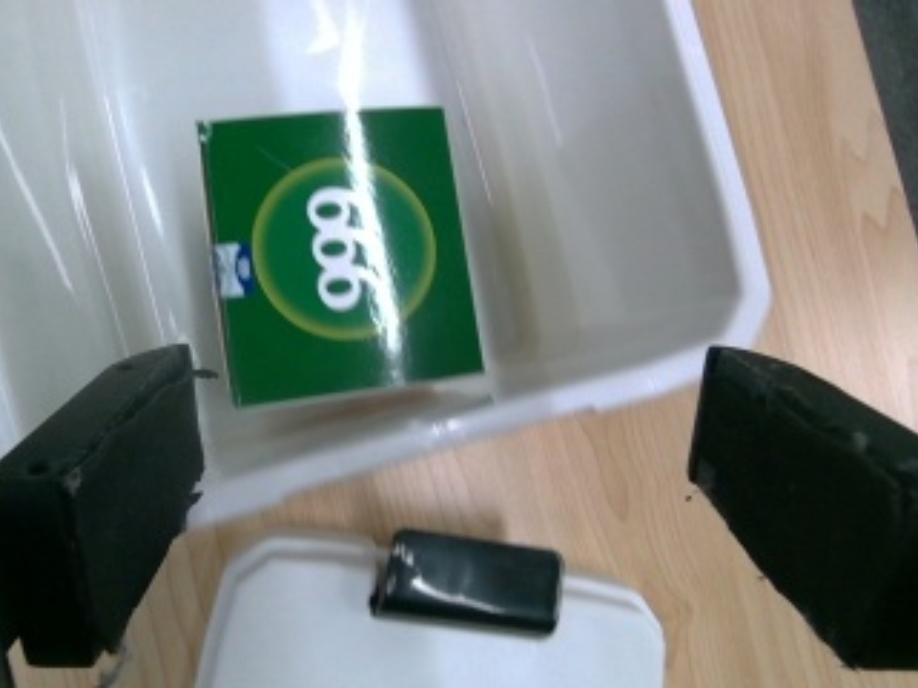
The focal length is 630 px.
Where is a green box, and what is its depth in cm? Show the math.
Location: (348, 311)
Edge pixels: (323, 116), (358, 389)
Apparent size = √((358 − 323)² + (389 − 116)²) = 275 px
Real size ≈ 8.3 cm
Distance = focal length × real size ÷ apparent size = 630 × 8.3 ÷ 275 = 19.0 cm
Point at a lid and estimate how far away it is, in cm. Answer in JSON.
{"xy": [296, 632], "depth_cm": 22.3}
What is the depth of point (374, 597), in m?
0.226
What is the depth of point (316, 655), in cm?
22.3
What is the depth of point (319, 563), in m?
0.227
